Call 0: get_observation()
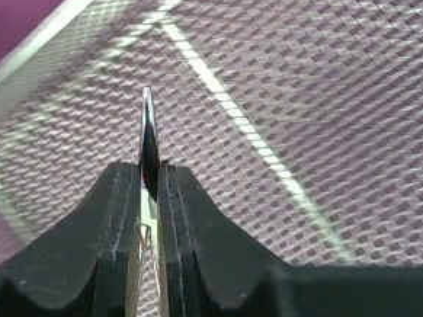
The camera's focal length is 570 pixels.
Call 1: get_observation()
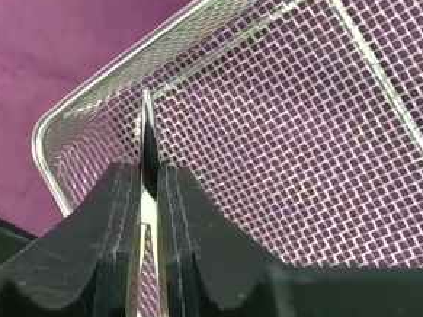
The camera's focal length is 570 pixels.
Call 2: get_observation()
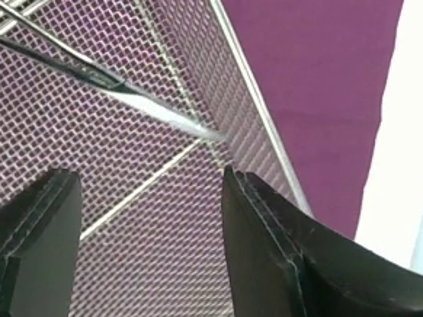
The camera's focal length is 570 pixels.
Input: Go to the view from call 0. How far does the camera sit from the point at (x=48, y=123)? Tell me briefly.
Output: 12.2 inches.
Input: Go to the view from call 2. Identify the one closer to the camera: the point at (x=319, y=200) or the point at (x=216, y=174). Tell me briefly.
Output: The point at (x=216, y=174), I think.
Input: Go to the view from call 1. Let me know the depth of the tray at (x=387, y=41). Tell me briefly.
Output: Looks like 11.4 inches.
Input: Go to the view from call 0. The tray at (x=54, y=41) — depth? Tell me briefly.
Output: 9.0 inches, roughly.
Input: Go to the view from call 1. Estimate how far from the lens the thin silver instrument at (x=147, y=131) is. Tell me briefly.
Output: About 5.9 inches.
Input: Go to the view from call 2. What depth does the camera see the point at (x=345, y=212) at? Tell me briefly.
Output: I'd say 22.6 inches.
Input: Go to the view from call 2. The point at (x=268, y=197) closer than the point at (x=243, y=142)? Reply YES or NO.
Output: YES
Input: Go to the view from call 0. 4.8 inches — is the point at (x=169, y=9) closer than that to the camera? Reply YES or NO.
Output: NO
